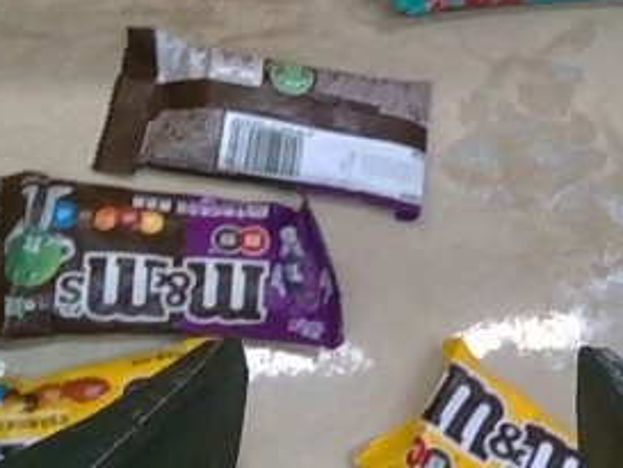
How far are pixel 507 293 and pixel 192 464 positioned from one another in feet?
0.87

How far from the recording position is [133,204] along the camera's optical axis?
33.6 cm

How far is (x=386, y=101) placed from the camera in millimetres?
363

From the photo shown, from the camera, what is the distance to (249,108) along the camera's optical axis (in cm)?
34.9

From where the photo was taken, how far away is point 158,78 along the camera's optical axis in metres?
0.36

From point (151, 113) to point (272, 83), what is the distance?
0.05 metres

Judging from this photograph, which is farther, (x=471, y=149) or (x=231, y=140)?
(x=471, y=149)

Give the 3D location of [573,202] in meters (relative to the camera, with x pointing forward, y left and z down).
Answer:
(0.386, -0.117, -0.014)

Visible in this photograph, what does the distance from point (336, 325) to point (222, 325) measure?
4.1cm

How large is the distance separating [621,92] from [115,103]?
228mm

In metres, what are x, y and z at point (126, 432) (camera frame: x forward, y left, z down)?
(0.106, 0.021, 0.023)

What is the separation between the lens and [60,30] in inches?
14.45

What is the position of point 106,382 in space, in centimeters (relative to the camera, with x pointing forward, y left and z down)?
(31.5, 6.8, 5.0)

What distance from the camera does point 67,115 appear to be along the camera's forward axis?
358 millimetres

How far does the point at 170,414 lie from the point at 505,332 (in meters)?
0.27

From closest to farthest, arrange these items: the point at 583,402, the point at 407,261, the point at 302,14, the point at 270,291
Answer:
the point at 583,402 → the point at 270,291 → the point at 407,261 → the point at 302,14

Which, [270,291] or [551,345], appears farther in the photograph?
[551,345]

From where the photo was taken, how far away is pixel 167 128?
0.35m

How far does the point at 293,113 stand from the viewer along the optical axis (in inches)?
13.90

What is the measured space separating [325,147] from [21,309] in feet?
0.40

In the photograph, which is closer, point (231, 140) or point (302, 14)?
point (231, 140)

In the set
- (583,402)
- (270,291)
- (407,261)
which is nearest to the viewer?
(583,402)

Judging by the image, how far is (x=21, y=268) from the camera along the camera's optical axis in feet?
1.07
